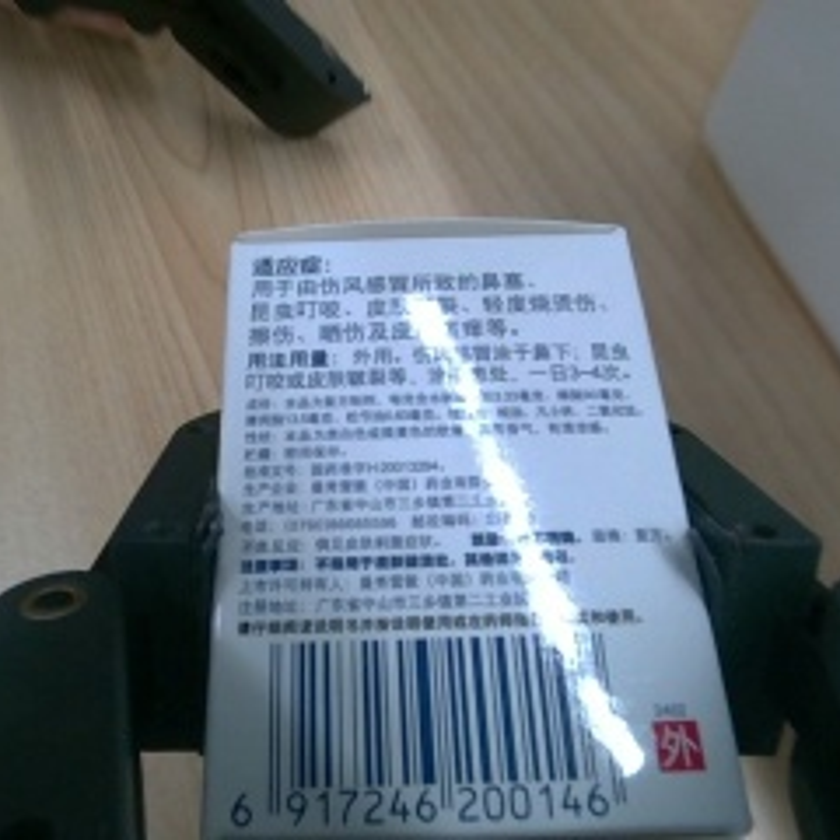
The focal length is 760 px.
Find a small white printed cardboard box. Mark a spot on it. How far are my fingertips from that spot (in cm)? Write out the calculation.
Where the fingertips would meet: pixel (419, 463), depth ≈ 11.2 cm
Small white printed cardboard box: pixel (460, 526), depth ≈ 6.9 cm
Ahead = object depth - fingertip depth = 6.9 - 11.2 = -4.3 cm
Right of the fingertips ≈ 0.0 cm
Down from the fingertips ≈ 0.3 cm
Total distance = √(ahead² + right² + down²) = √((-4.3)² + 0.0² + 0.3²) = 4.3 cm
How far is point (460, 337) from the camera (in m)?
0.077
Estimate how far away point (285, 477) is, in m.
0.072
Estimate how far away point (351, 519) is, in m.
0.070
